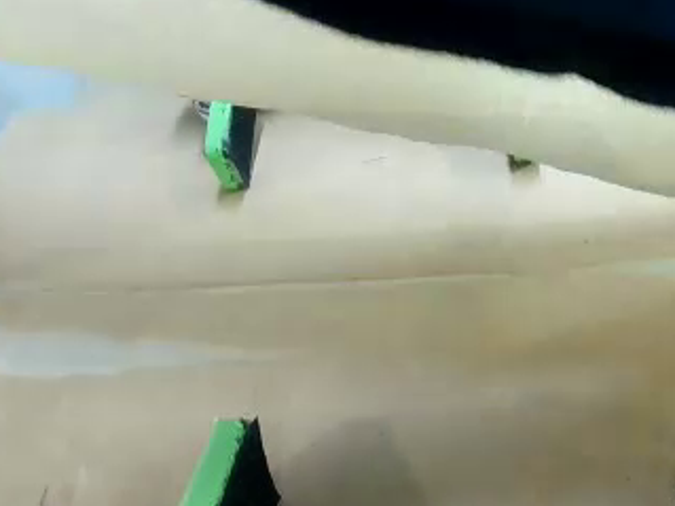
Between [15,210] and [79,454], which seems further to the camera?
[15,210]

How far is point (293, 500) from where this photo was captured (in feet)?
0.488

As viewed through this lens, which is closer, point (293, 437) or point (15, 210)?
point (293, 437)

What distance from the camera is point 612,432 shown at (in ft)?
0.482

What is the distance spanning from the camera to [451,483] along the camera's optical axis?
0.146 meters

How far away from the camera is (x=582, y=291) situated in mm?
181

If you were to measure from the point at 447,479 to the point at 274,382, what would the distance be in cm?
4.9

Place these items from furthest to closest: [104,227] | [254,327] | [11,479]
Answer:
1. [104,227]
2. [254,327]
3. [11,479]

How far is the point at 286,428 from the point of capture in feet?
0.534

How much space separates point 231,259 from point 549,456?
11.1 centimetres

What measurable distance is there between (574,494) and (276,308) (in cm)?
9.4

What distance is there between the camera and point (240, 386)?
181 millimetres

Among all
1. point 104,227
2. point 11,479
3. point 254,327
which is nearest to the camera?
point 11,479

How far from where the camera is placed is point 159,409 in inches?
7.05

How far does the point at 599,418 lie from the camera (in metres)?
0.150

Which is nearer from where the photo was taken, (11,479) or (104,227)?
(11,479)

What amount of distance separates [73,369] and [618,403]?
0.440 feet

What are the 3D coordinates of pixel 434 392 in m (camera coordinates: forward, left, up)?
(0.164, -0.021, -0.030)

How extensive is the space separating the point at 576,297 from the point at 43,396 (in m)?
0.134

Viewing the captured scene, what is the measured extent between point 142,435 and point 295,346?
43mm

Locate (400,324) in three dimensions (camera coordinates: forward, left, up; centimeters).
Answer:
(18.2, -1.5, -1.7)

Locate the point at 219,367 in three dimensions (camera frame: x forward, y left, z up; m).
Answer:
(0.188, 0.030, -0.028)

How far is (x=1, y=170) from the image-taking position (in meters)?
0.285
